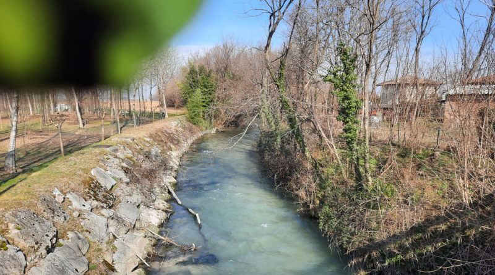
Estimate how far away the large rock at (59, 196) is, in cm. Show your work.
Edge pixels: (53, 190), (63, 201)
Real size ≈ 33.3 cm
Size in pixels = √((63 - 53)² + (201 - 190)²) = 15 px
Focal length ≈ 300 px
Distance = focal length × real size / size in pixels = 300 × 33.3 / 15 = 666.0 cm
